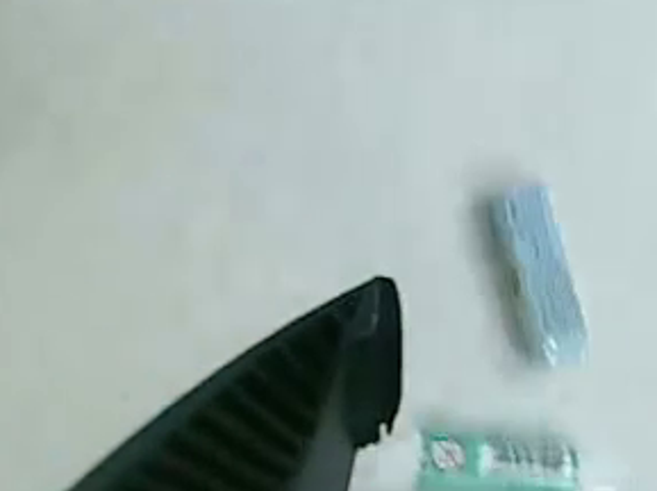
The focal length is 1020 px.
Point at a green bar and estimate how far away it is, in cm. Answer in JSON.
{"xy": [501, 462], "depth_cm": 32.7}
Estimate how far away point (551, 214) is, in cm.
34.7
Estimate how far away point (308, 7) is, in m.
0.345
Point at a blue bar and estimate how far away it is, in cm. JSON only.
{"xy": [535, 269], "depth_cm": 34.2}
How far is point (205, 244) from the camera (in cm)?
32.3
